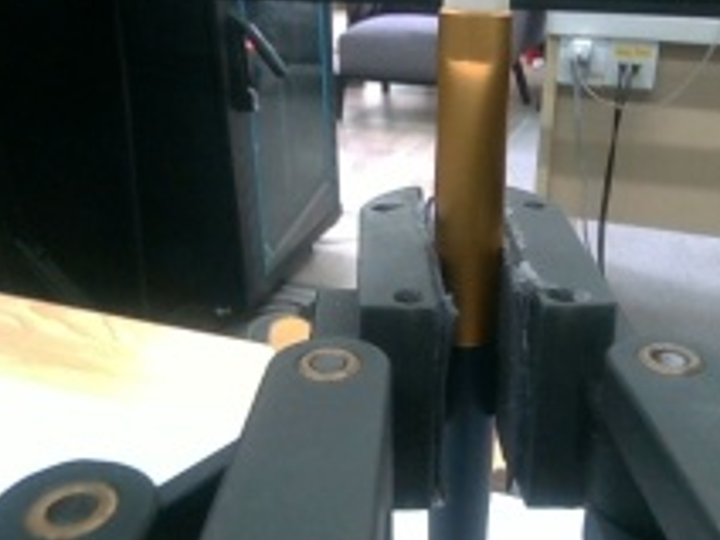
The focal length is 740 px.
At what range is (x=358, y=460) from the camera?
62mm

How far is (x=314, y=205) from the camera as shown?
2035 millimetres

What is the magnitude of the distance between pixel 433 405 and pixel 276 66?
139.2 cm

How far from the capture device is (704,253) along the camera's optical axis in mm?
2048

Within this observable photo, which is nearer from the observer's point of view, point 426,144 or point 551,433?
point 551,433

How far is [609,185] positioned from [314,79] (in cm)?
84.4

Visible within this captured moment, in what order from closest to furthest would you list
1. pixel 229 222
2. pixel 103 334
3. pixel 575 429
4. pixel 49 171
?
pixel 575 429
pixel 103 334
pixel 49 171
pixel 229 222

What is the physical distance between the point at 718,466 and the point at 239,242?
1.489m

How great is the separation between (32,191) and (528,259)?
1489mm

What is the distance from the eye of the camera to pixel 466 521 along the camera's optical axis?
0.371ft

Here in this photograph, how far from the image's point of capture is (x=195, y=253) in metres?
1.511

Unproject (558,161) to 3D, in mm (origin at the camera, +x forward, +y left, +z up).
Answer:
(1399, -383, 209)

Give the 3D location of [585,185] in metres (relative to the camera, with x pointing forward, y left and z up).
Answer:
(1.395, -0.435, 0.163)

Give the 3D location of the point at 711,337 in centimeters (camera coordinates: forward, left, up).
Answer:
(164.8, -81.0, -15.6)

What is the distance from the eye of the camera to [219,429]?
34.4cm

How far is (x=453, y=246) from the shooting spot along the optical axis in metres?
0.098

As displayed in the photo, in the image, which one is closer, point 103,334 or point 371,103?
point 103,334

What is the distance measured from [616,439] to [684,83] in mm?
1333

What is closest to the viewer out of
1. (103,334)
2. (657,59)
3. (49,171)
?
(103,334)

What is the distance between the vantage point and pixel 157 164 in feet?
4.510

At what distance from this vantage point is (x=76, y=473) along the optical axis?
0.065 meters

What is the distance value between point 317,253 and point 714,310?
1039mm
